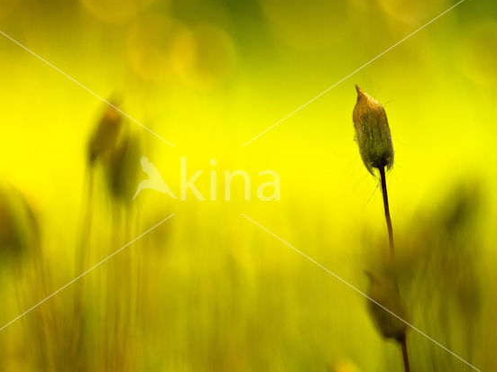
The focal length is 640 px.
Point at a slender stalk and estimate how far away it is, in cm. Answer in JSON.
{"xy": [82, 265], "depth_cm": 5.5}
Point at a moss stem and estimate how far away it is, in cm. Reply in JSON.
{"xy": [387, 209], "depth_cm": 4.7}
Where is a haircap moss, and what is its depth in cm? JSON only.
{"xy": [372, 132], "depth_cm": 4.8}
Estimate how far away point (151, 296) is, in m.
0.055
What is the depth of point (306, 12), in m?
0.055
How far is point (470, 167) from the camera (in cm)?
5.4
